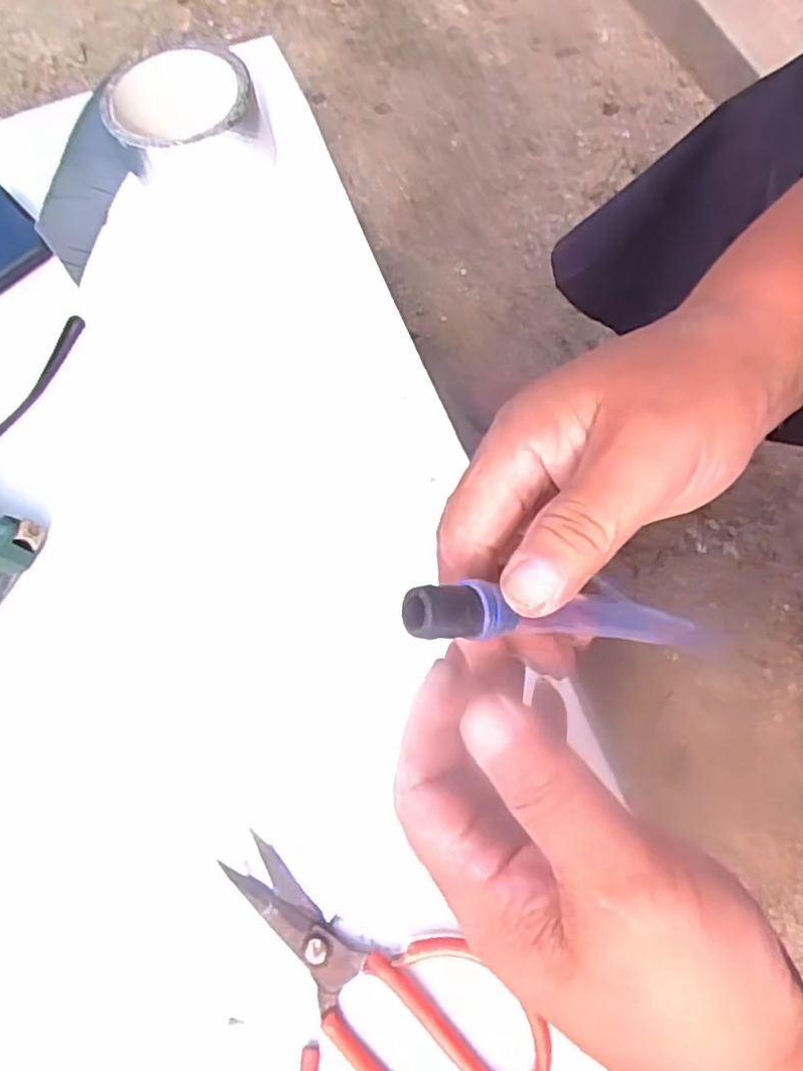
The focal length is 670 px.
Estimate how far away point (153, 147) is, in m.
0.396
